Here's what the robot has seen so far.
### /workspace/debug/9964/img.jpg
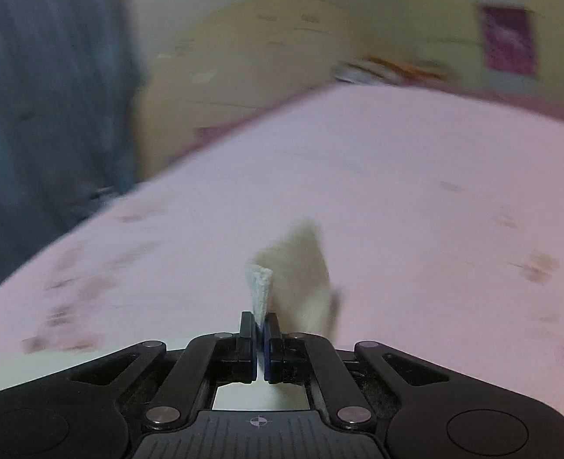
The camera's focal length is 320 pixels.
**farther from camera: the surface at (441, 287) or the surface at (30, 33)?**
The surface at (30, 33).

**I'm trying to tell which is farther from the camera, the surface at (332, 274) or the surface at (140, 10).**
The surface at (140, 10).

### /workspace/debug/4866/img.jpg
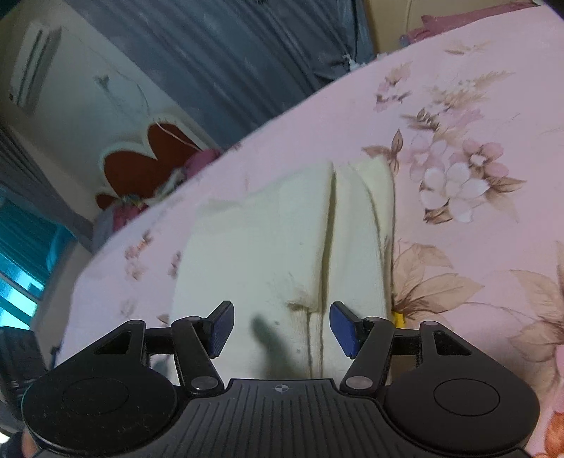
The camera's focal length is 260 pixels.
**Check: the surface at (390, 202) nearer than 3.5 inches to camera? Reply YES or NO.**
NO.

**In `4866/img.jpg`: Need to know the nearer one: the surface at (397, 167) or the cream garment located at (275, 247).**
The cream garment located at (275, 247).

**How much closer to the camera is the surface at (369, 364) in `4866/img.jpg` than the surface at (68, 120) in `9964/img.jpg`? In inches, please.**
44.3 inches.

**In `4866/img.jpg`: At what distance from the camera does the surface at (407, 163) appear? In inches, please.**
Roughly 8.7 inches.

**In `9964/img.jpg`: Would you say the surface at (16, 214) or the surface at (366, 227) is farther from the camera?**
The surface at (16, 214).

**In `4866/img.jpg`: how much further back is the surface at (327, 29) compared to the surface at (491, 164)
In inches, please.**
Roughly 33.3 inches.

